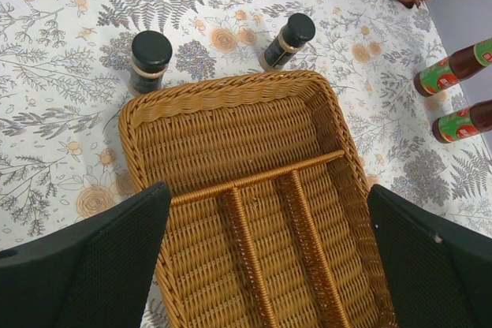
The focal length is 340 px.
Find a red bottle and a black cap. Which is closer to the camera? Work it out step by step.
Red bottle: pixel (468, 61), depth ≈ 56.6 cm
Black cap: pixel (150, 45), depth ≈ 35.3 cm
Compare the depths: 35.3 < 56.6
Closer: black cap
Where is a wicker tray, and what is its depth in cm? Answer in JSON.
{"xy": [269, 266], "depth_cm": 44.5}
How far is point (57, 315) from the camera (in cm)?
7.0
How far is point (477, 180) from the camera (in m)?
0.67
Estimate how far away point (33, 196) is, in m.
0.36
